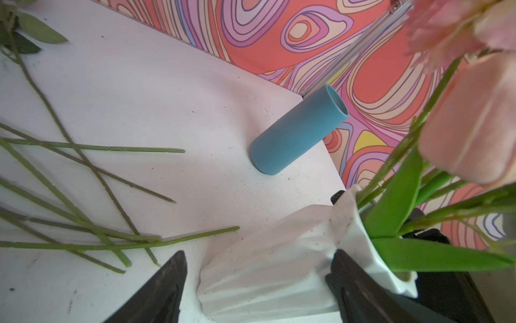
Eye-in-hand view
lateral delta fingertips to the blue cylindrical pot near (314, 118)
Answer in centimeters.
Approximately 10.1cm right.
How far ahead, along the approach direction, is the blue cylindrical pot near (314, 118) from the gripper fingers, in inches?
Roughly 10.3in.
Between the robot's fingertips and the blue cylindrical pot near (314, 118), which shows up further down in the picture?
The robot's fingertips are further down in the picture.
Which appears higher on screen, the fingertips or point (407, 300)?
The fingertips are higher in the camera image.
